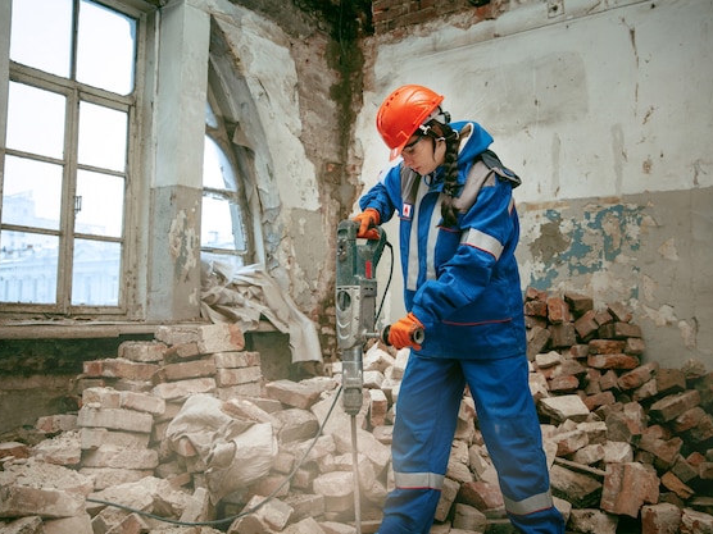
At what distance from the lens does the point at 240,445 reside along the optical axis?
108 inches

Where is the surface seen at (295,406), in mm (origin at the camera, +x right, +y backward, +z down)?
(-350, -3399, 801)

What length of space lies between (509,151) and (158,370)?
10.3 ft

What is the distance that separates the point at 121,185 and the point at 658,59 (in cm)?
396

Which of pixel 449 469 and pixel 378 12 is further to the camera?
pixel 378 12

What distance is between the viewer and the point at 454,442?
3195 millimetres

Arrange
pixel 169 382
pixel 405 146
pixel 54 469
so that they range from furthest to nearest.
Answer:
pixel 169 382 → pixel 54 469 → pixel 405 146

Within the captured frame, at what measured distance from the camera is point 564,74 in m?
4.59

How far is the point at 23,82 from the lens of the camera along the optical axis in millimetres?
3768

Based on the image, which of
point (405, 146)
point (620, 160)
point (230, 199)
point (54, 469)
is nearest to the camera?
point (405, 146)

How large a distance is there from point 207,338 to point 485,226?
216cm

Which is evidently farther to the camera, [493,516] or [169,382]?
[169,382]

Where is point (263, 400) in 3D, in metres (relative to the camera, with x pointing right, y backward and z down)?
(-0.53, -3.37, 0.76)

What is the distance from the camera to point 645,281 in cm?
423

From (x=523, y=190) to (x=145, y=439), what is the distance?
330 centimetres

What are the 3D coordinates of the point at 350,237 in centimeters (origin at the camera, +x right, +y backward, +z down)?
(-2, -247, -12)

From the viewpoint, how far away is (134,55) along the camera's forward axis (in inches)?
175

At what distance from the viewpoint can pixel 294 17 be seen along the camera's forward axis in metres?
5.32

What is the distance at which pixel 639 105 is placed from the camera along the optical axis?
4288 mm

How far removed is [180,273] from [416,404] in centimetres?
242

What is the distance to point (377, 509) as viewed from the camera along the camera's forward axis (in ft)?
9.19

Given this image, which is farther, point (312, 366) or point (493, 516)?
point (312, 366)

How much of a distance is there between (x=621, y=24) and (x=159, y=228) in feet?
12.0
